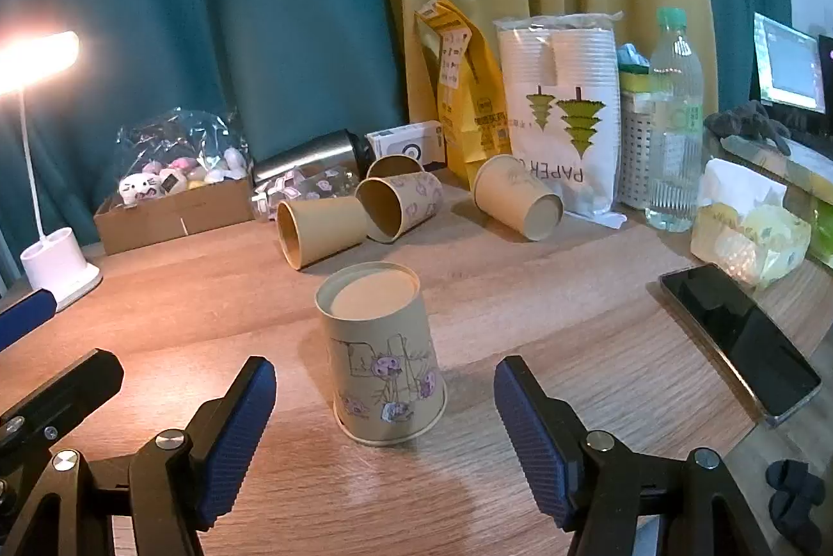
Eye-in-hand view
Please, the length of the tan paper cup? 10.4 cm.
gripper aperture needed for the tan paper cup? 5.5 cm.
Calculate the distance from the wooden table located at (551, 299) to the lit desk lamp located at (61, 267). 57.2 cm.
